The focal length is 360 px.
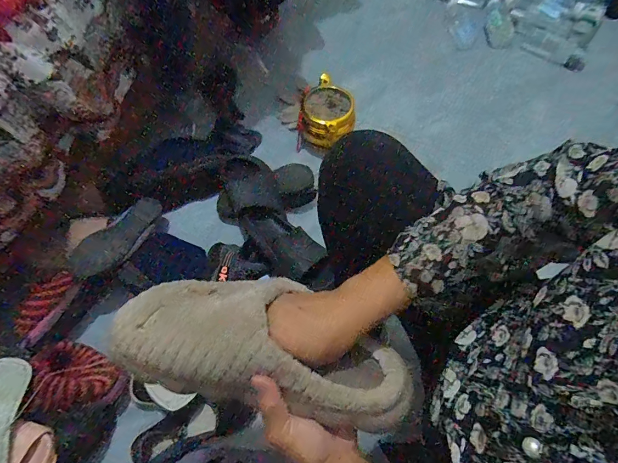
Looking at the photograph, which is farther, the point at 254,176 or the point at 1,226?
the point at 254,176

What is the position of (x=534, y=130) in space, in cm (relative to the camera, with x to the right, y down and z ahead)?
(64.9, -29.0, 103.2)

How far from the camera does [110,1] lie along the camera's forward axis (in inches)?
24.56

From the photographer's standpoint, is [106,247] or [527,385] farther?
[106,247]

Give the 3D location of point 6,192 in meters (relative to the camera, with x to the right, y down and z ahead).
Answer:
(-0.494, -0.064, 0.585)

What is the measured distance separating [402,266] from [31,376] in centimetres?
66.9

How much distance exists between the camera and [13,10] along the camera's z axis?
0.503m

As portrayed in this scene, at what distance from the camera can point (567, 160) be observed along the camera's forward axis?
296 mm

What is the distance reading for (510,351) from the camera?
0.962 feet

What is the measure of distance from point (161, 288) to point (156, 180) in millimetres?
505

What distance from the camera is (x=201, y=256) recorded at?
756mm

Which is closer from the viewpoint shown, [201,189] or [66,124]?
[66,124]

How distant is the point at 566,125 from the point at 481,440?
3.475ft

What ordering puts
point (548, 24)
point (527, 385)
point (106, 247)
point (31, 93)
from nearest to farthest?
point (527, 385) → point (31, 93) → point (106, 247) → point (548, 24)

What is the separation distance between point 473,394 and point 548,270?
0.408 ft

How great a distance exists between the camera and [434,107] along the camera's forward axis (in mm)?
1058

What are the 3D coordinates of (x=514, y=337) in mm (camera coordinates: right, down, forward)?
(170, 88, 296)

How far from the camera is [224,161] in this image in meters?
0.835

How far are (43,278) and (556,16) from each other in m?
1.604

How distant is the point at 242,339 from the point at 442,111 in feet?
3.258

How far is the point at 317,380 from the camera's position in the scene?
29.3 cm

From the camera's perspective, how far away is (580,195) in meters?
0.271

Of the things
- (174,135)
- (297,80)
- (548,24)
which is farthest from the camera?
(548,24)
